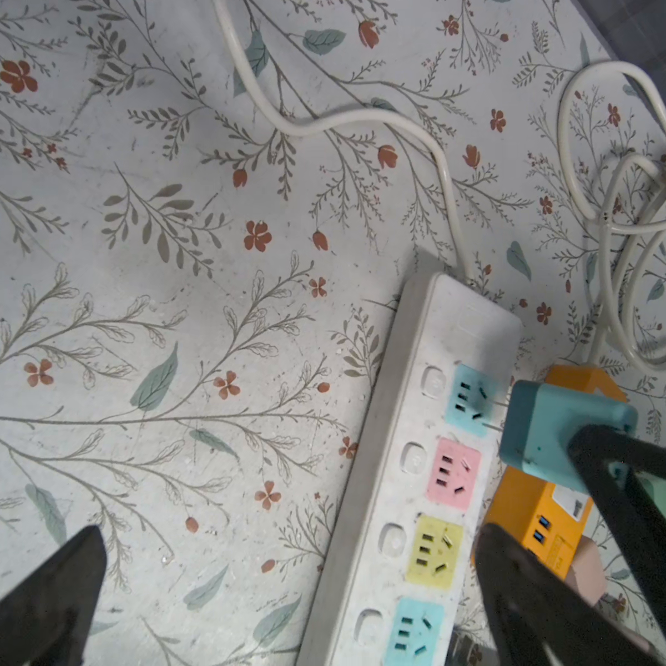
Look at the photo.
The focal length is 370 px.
Say someone nudges the teal socket @ (468,401) straight away from the middle of the picture. Would it slide right or left?
right
Sharing only one half of the picture, right or left, which half would mostly show the teal plug @ (556,430)?
right
If I slice the image with a vertical cut through the gripper, which piece, left or right, would contain the teal plug @ (556,430)?
right
